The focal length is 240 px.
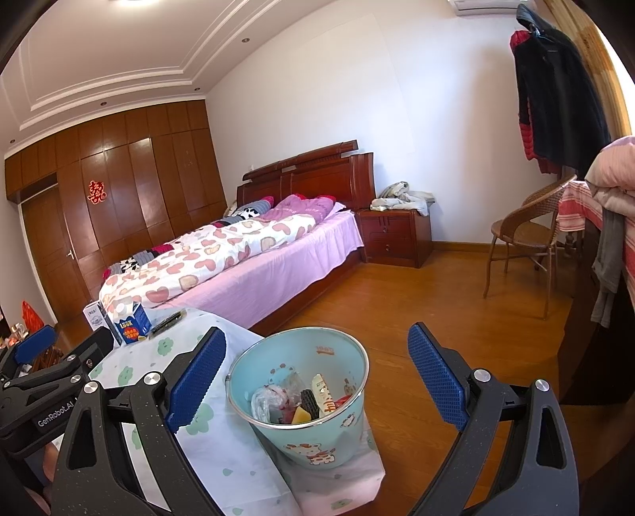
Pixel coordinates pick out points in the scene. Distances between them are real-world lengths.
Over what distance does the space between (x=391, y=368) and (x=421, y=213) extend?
120.9cm

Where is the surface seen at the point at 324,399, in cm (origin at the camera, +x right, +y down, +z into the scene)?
(1.7, 23.5, 37.0)

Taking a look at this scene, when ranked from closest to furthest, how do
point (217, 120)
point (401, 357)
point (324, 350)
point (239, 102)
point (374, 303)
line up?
1. point (324, 350)
2. point (401, 357)
3. point (374, 303)
4. point (239, 102)
5. point (217, 120)

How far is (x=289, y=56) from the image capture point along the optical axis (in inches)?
83.17

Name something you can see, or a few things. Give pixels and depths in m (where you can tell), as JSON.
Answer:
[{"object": "blue carton", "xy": [133, 322], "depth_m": 0.471}, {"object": "white carton", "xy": [94, 316]}, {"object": "wooden floor", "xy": [417, 298], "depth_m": 1.465}, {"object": "wrapper", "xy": [169, 320], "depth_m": 0.509}]

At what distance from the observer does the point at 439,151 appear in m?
1.70

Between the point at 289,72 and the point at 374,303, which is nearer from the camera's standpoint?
the point at 374,303

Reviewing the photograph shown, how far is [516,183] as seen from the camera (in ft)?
4.52

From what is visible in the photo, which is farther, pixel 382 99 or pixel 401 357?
pixel 382 99

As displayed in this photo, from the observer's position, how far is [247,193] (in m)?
3.12

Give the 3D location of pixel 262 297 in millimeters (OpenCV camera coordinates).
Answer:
(-296, 212, 1390)

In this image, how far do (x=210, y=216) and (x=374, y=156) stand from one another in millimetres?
2811

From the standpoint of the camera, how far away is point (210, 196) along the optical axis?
3.71 meters

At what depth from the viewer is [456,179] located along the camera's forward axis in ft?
5.59

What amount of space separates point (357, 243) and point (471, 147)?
129.2 cm

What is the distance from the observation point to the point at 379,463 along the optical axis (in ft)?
1.08

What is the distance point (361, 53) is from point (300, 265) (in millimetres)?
2071

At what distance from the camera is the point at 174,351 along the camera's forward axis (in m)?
0.41
